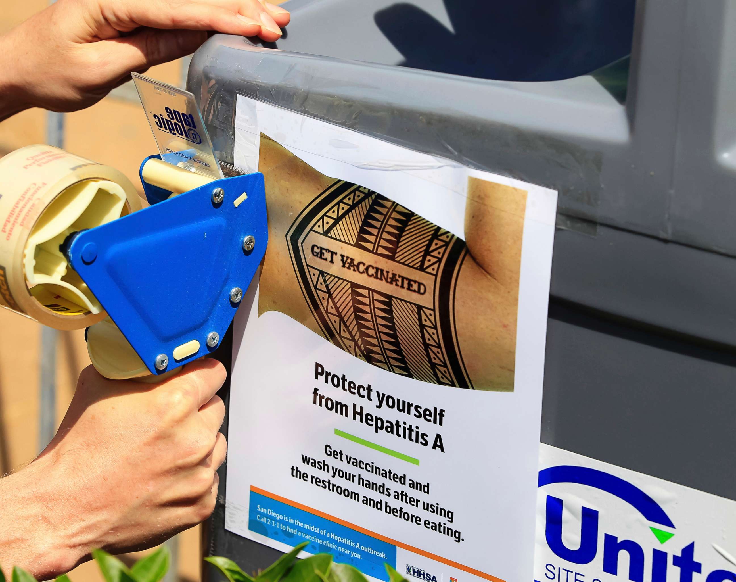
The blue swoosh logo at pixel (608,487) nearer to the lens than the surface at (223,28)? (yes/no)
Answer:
yes
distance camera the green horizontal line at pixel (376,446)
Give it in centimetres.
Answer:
The green horizontal line at pixel (376,446) sits about 74.0 cm away.
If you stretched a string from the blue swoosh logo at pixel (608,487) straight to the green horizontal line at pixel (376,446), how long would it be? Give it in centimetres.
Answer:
Close to 16.2 cm.
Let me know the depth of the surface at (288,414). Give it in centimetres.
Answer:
The camera is 77.6 cm from the surface at (288,414).
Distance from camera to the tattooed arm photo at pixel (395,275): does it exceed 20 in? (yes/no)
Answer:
yes
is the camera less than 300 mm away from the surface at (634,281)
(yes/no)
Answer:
no
